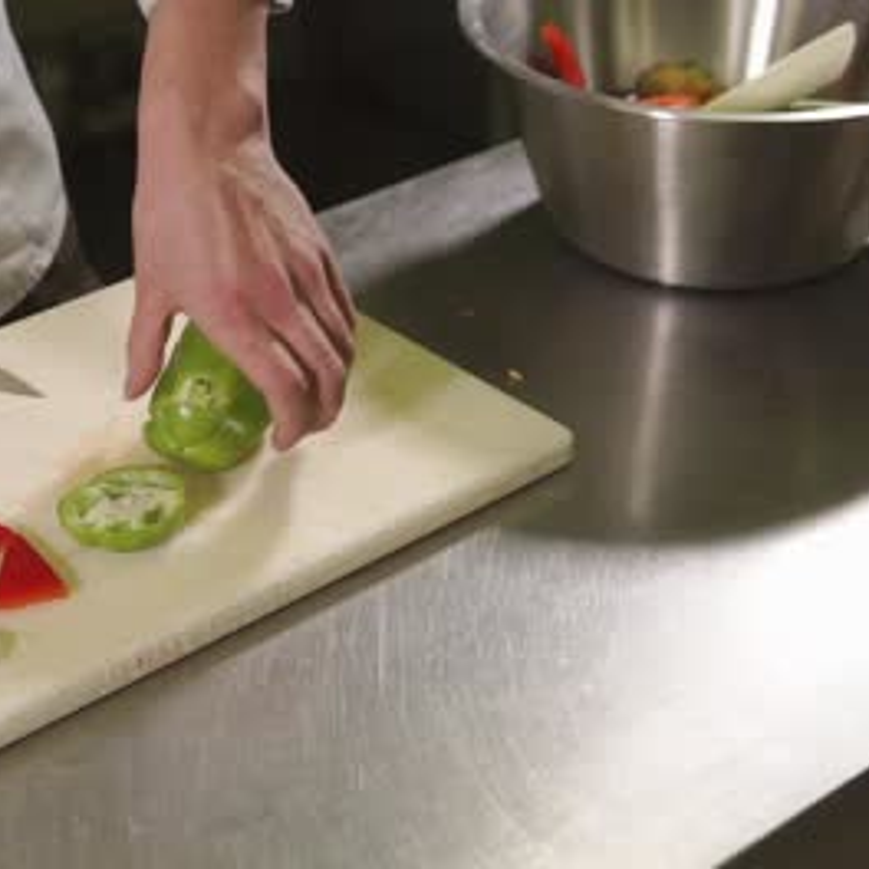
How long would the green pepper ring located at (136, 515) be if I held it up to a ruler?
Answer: 0.06 metres
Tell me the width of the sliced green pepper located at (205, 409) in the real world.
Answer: 0.06 metres
